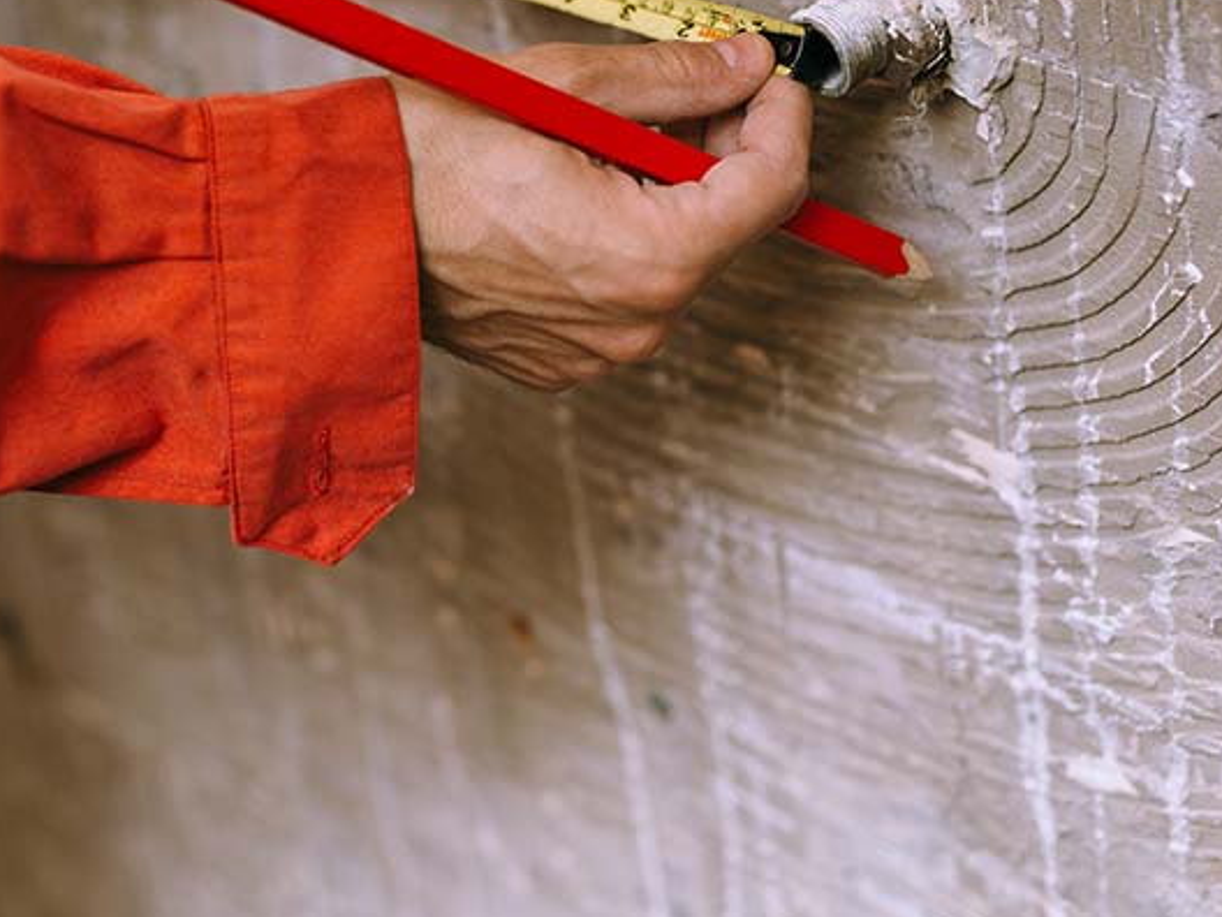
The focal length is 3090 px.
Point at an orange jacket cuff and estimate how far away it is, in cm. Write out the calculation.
Location: (313, 316)
Endpoints: (313, 89), (322, 561)
Apparent span = √((322 − 313)² + (561 − 89)²) = 472 px
Real span ≈ 11.3 cm
Depth = focal length × real span / apparent span = 3090 × 11.3 / 472 = 74.0 cm
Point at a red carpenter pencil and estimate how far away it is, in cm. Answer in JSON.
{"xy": [528, 100], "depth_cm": 73.6}
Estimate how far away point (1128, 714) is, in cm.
82.6
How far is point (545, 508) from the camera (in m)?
1.005
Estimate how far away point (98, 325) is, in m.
0.741
